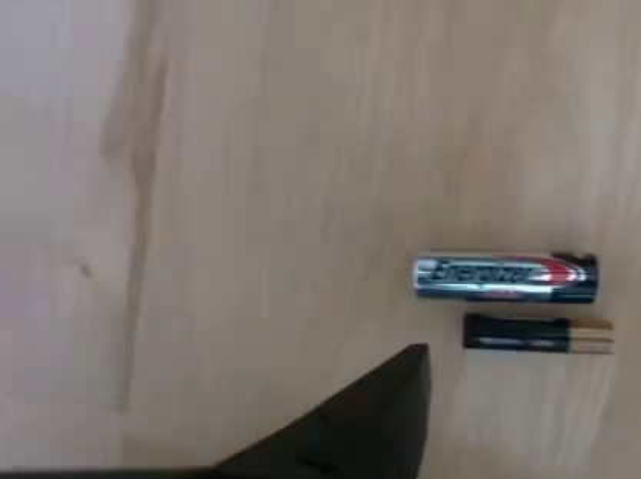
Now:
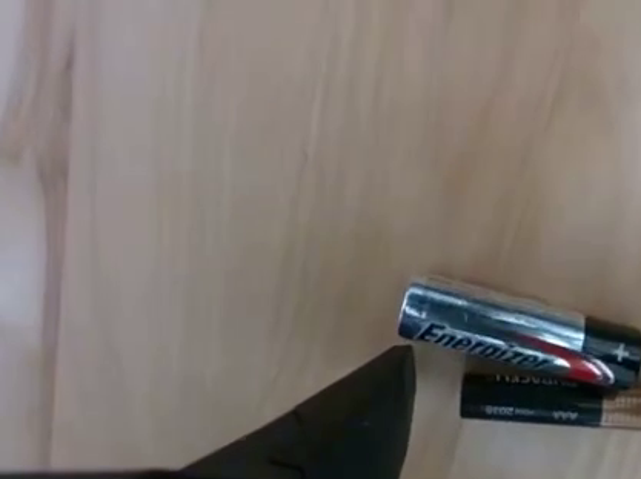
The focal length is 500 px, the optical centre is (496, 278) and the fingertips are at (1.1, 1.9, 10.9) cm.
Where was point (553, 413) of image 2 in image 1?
[533, 342]
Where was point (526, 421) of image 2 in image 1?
[513, 349]
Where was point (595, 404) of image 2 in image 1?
[564, 333]
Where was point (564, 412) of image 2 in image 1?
[541, 340]
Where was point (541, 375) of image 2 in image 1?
[523, 311]
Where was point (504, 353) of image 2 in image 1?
[495, 293]
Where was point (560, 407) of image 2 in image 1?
[538, 337]
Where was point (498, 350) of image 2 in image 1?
[490, 290]
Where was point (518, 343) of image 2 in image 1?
[504, 281]
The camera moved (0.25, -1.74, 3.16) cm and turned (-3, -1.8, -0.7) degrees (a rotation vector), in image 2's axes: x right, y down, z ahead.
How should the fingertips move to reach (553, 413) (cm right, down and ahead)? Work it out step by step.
In image 1: (533, 342)
Lens distortion: small
Without the rotation = (533, 342) rotated by (3, 1.8, 0.7) degrees = (548, 316)
Parallax in y = 316 - 413 = -97 px
Pixels from centre = 316 - 278 = 38 px
Depth = (focal length * move down - pixels from centre * move ahead) / parallax = (500 * (-1.74) - 38 * 3.16) / (-97) = (-870 - 120.08) / (-97) = -990.08 / (-97) = 10.2 cm
Right of the camera = (x - centre x) * depth / focal length = (553 - 496) * 10.2 / 500 = 1.2 cm
Down from the camera = (y - centre y) * depth / focal length = (413 - 278) * 10.2 / 500 = 2.8 cm
From the fingertips = (right, down, depth) - fingertips = (1.2, 2.8, 10.2) - (1.1, 1.9, 10.9) = (0.1, 0.9, -0.7) cm
Between the fingers? yes
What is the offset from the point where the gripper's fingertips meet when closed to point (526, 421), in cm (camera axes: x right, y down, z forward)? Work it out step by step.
In image 1: (513, 349)
Lens distortion: small
Without the rotation = (513, 349) rotated by (3, 1.8, 0.7) degrees = (528, 323)
Parallax in y = 323 - 421 = -98 px
Pixels from centre = 323 - 278 = 45 px
Depth = (focal length * move down - pixels from centre * move ahead) / parallax = (500 * (-1.74) - 45 * 3.16) / (-98) = (-870 - 142.2) / (-98) = -1012.2 / (-98) = 10.3 cm
Right of the camera = (x - centre x) * depth / focal length = (526 - 496) * 10.3 / 500 = 0.6 cm
Down from the camera = (y - centre y) * depth / focal length = (421 - 278) * 10.3 / 500 = 2.9 cm
From the fingertips = (right, down, depth) - fingertips = (0.6, 2.9, 10.3) - (1.1, 1.9, 10.9) = (-0.5, 1.0, -0.6) cm
Between the fingers? yes
